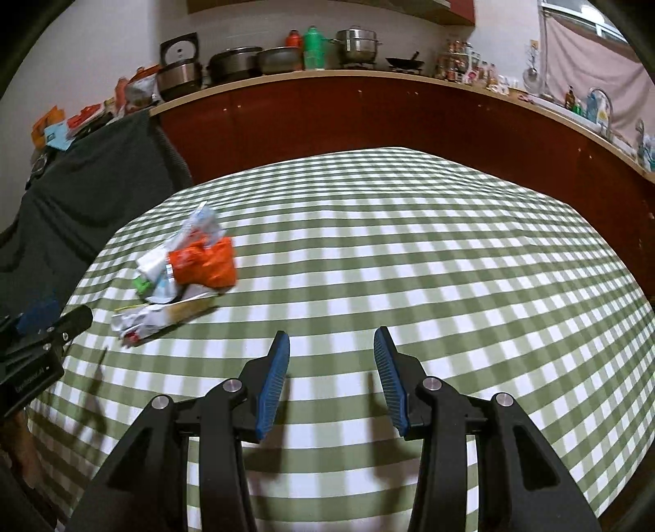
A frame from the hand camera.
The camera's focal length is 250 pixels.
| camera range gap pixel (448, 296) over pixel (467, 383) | 49 mm |
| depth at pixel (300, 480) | 94 mm |
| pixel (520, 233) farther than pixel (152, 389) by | 107 mm |
